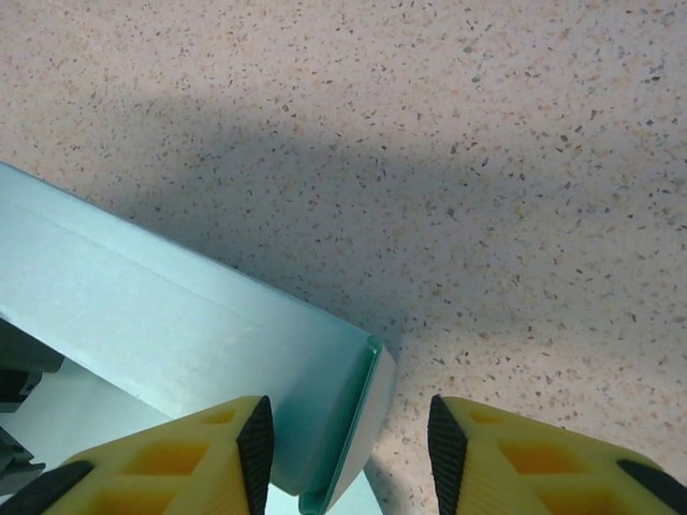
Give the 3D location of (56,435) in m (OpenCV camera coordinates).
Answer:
(-0.166, 0.099, 0.238)

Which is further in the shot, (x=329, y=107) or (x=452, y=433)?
(x=329, y=107)

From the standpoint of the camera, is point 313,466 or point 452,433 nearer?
point 452,433

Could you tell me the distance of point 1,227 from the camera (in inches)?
4.95

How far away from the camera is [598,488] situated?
5.6 centimetres

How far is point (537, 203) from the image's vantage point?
0.185 meters

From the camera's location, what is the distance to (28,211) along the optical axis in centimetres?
12.6

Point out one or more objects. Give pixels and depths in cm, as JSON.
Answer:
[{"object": "teal wall", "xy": [215, 333], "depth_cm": 10.6}]

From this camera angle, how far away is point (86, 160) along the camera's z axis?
0.281 meters

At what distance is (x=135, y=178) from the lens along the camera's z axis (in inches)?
10.38

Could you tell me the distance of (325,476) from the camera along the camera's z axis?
0.101 m

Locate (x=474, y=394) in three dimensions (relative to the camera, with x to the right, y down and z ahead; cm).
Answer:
(5.6, 5.7, 18.0)

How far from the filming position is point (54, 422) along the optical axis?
24.1 cm

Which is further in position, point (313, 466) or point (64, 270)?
point (64, 270)

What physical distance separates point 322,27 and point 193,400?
0.714 ft

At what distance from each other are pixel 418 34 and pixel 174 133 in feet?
0.508

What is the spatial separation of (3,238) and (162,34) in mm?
213

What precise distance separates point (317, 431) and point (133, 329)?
55 mm
